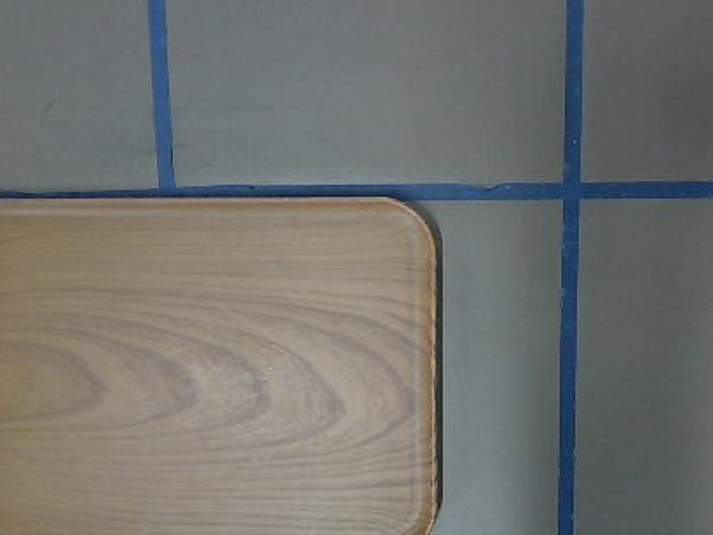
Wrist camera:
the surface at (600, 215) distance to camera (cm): 47.6
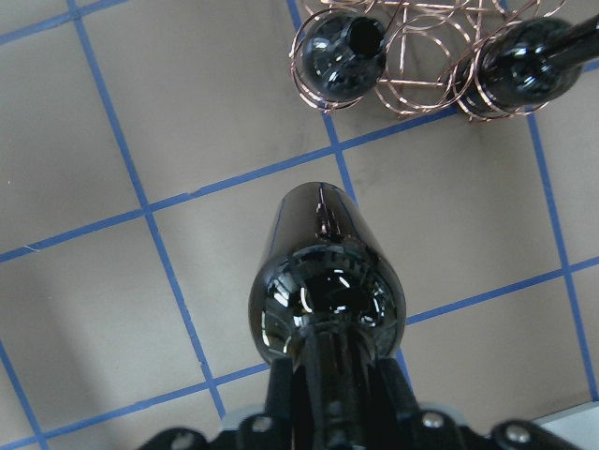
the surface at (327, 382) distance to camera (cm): 12.8
